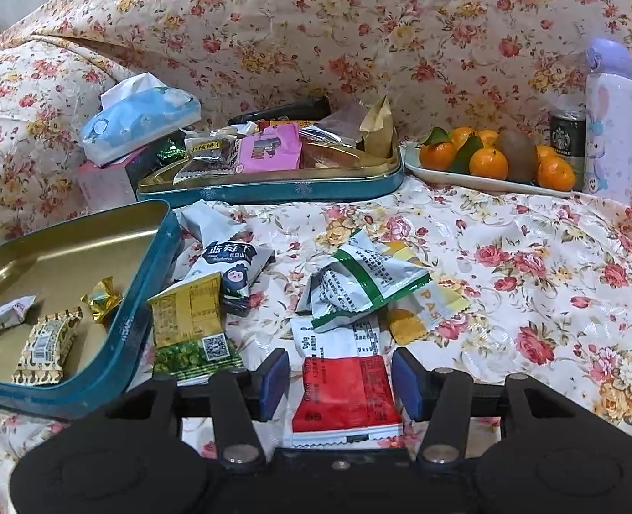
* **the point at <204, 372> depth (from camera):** 6.6 inches.
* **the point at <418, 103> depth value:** 15.6 inches.
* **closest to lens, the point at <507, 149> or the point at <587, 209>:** The point at <587, 209>.
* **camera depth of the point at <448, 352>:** 6.4 inches.
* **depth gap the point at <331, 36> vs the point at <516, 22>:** 3.5 inches.
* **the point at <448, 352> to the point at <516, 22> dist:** 14.4 inches.
